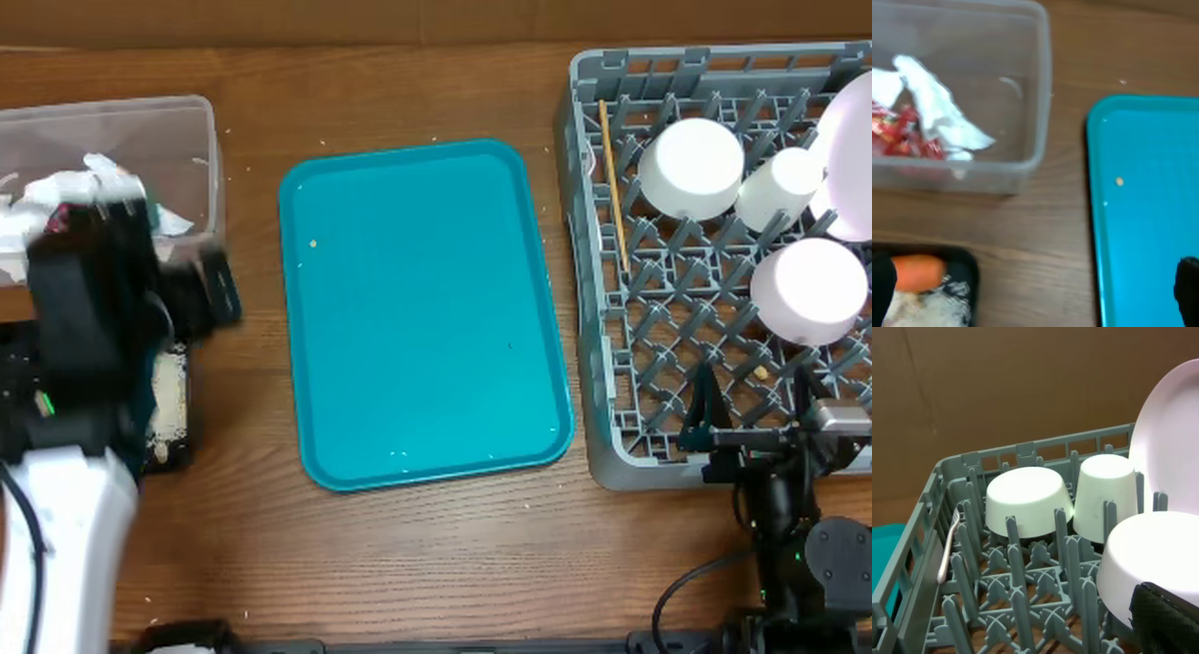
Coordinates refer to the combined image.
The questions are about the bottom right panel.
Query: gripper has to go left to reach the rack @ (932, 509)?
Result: yes
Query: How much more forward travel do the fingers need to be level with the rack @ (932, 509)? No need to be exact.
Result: That'd be 0.27 metres.
